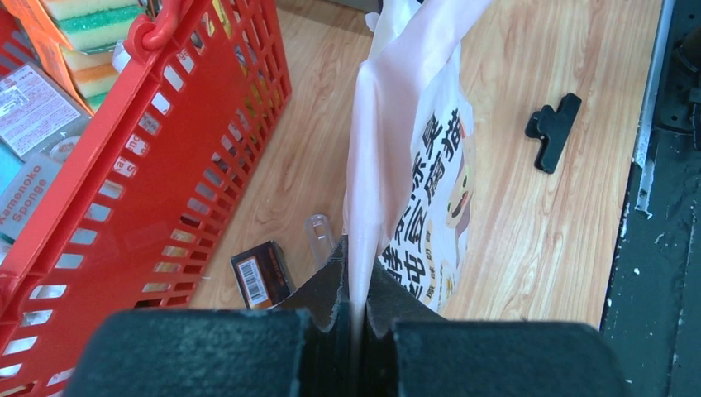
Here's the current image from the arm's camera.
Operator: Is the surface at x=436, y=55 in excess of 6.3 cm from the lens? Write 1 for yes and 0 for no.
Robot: 1
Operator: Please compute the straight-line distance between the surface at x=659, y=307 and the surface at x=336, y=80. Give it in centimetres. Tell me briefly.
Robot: The straight-line distance between the surface at x=659, y=307 and the surface at x=336, y=80 is 42.7 cm.
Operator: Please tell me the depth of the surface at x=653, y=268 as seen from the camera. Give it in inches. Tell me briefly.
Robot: The distance from the camera to the surface at x=653, y=268 is 14.1 in.
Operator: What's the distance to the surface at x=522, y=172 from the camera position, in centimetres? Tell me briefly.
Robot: Looking through the camera, the surface at x=522, y=172 is about 40.0 cm away.
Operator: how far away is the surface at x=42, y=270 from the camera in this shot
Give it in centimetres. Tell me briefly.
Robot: The distance between the lens and the surface at x=42, y=270 is 18.4 cm.
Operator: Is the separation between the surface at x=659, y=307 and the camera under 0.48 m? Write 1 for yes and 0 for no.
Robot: 1
